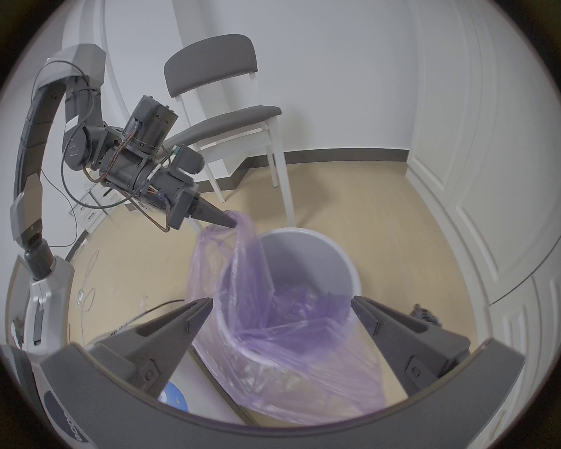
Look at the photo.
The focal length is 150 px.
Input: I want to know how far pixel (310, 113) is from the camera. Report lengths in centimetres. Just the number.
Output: 77.2
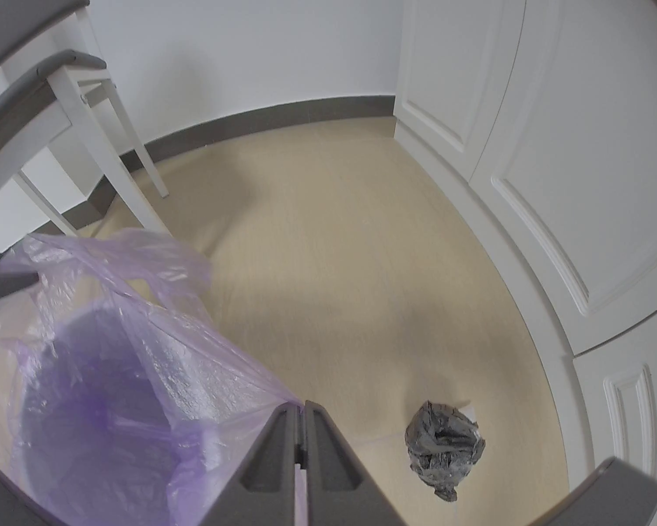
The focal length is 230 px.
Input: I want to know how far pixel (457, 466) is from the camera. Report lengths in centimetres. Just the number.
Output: 16.4
